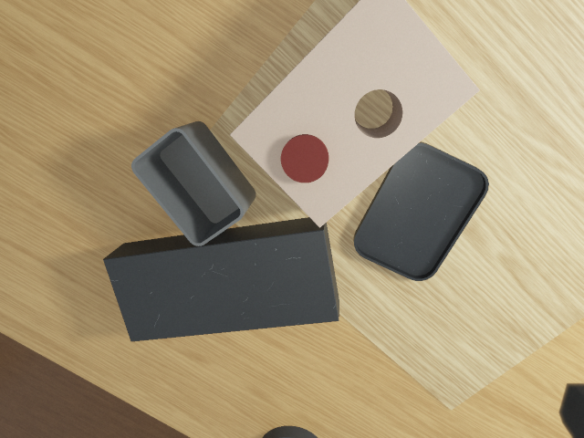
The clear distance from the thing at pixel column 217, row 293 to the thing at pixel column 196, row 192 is 0.006 m.
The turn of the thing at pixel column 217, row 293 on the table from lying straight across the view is 10°.
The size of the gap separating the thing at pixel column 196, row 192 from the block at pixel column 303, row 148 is 0.034 m.
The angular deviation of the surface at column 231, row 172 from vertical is 0°.
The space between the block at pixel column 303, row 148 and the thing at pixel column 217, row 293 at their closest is 0.010 m.
